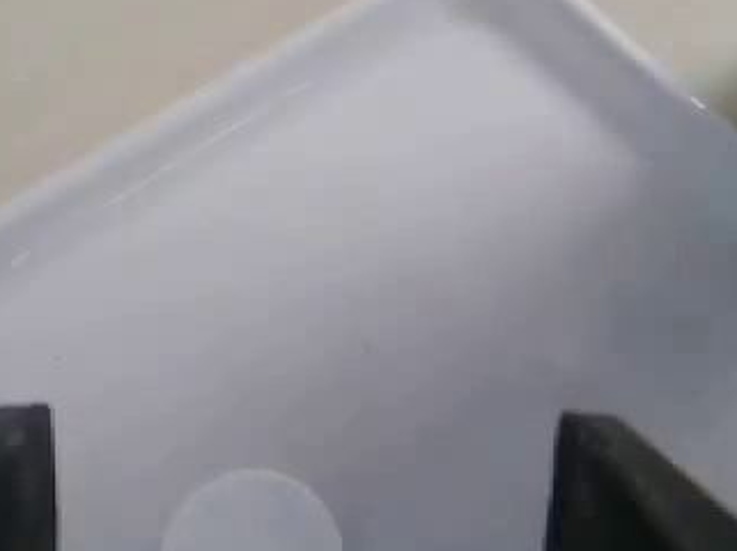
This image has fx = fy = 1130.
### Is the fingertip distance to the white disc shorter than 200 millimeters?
yes

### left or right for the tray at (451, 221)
right

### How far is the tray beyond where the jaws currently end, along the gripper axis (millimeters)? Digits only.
175

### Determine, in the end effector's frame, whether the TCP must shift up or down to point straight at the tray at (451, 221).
down

